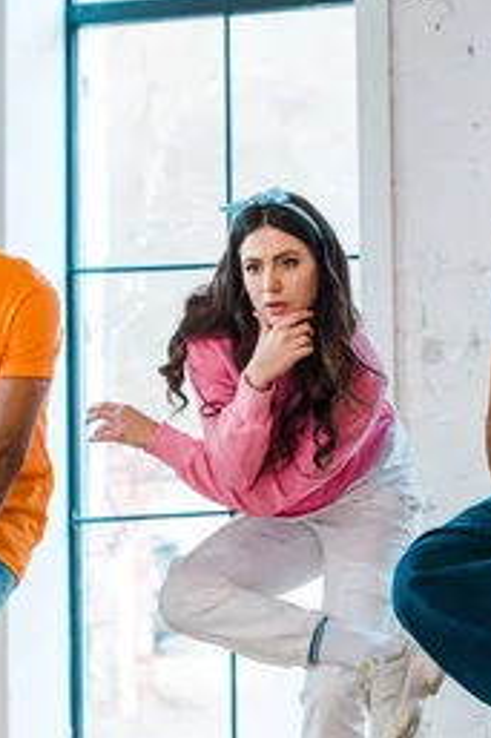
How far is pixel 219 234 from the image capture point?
5.44 meters

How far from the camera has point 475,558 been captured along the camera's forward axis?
3.32m

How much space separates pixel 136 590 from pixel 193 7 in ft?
4.98

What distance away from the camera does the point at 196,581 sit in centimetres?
371

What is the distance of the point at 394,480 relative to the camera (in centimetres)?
377

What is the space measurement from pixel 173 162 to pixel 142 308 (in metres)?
0.39

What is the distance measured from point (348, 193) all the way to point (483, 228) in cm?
51

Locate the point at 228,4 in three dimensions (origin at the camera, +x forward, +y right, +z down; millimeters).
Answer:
(5408, -44, -937)

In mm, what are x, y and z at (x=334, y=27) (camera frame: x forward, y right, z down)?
(5315, 225, -864)

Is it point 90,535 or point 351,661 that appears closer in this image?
point 351,661

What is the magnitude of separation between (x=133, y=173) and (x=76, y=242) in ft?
0.77

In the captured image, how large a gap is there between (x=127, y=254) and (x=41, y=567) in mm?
843

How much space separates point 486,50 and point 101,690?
6.33 feet

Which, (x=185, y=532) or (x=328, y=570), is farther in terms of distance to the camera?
(x=185, y=532)

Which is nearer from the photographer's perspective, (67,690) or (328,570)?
(328,570)

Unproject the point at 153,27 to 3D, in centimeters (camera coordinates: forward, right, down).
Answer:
(553, -24, -90)

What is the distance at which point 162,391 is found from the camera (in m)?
5.49

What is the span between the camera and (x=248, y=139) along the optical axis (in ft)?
17.6

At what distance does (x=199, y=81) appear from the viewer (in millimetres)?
5460

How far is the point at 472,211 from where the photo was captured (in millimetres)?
4898

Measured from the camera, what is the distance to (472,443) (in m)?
4.86
